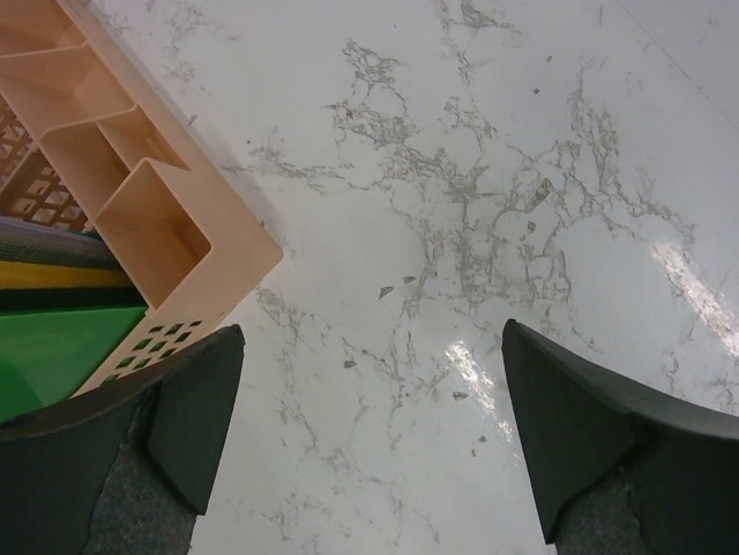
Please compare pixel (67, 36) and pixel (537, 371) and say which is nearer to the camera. pixel (537, 371)
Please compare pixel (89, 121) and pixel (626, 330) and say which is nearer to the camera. pixel (626, 330)
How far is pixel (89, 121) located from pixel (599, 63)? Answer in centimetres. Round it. approximately 37 cm
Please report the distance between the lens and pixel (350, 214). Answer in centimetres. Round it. approximately 35 cm
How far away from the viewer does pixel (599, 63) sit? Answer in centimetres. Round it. approximately 29 cm
